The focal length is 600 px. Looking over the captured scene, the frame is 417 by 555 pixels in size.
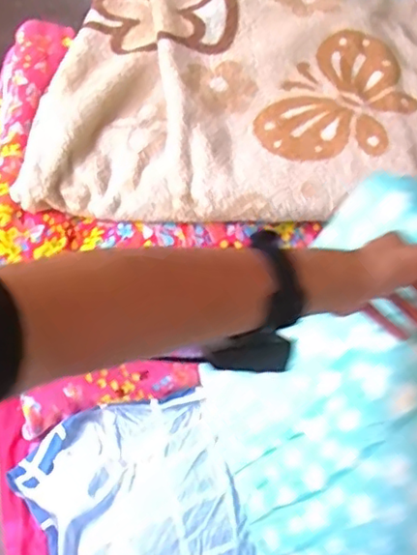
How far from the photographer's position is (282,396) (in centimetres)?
67.6

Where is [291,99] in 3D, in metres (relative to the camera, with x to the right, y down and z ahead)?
(0.126, -0.267, 0.915)

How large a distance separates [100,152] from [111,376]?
0.33 meters

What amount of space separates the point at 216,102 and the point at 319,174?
19.8 cm

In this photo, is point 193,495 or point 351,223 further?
point 193,495

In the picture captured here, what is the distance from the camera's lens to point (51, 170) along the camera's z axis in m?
0.82

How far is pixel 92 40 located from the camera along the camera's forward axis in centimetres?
97.7

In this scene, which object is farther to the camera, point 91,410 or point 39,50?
point 39,50

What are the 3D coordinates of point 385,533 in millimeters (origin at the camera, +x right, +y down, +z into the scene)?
(159, 230, 515)

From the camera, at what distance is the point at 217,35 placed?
972 millimetres

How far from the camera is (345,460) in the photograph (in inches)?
22.62

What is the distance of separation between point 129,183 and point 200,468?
1.392 feet

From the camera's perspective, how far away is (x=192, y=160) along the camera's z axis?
0.84 meters

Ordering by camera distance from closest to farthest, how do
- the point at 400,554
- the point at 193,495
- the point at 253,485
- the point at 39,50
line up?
the point at 400,554
the point at 253,485
the point at 193,495
the point at 39,50

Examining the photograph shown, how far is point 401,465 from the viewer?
499 millimetres

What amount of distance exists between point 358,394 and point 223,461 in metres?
0.38

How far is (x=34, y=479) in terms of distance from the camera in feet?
3.01

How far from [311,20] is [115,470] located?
77.5 cm

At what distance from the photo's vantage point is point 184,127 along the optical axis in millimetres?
854

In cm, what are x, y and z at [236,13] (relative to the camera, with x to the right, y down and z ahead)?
(4.7, -42.8, 100.3)

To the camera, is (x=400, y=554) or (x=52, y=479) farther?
(x=52, y=479)

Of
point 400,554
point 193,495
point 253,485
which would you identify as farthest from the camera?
point 193,495

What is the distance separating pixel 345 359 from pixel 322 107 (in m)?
0.45
